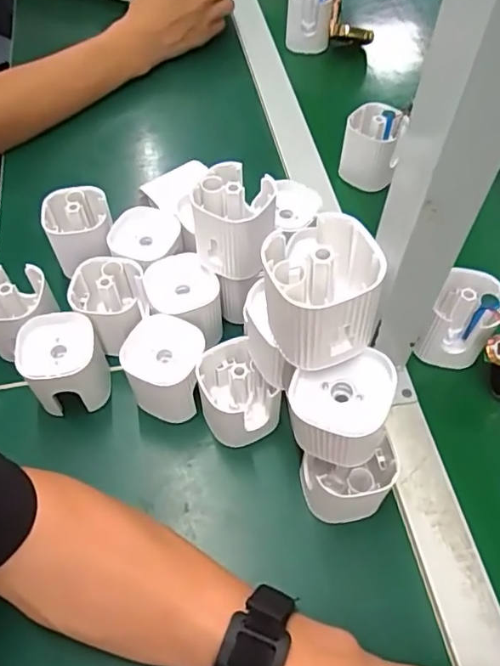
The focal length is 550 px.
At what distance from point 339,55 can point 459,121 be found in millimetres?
528

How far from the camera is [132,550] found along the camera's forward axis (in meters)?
0.322

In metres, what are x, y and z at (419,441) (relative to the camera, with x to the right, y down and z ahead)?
(0.128, 0.082, 0.418)

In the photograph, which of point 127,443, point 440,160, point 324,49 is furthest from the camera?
point 324,49

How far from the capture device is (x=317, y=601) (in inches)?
14.84

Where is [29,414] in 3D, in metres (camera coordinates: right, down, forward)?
(-0.174, 0.065, 0.429)

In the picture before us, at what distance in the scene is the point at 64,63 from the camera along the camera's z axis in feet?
2.005

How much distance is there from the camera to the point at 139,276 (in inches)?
16.86

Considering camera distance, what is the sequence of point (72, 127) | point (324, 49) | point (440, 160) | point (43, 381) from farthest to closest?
point (324, 49), point (72, 127), point (43, 381), point (440, 160)

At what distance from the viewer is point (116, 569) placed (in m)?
0.310

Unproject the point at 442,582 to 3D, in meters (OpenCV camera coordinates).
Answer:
(0.125, 0.163, 0.358)

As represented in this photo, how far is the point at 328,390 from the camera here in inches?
12.36

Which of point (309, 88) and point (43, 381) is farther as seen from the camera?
point (309, 88)

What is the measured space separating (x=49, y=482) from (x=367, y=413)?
20.0 centimetres

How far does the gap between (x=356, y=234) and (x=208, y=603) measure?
0.712ft

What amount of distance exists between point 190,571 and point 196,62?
621mm

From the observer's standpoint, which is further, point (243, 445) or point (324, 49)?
point (324, 49)

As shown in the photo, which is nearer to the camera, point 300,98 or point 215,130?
point 215,130

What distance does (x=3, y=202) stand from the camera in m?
0.613

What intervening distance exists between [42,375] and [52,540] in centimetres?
11.5

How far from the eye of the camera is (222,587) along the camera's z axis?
317 mm

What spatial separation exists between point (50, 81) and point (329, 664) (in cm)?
61.3

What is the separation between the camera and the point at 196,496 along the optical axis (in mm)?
394
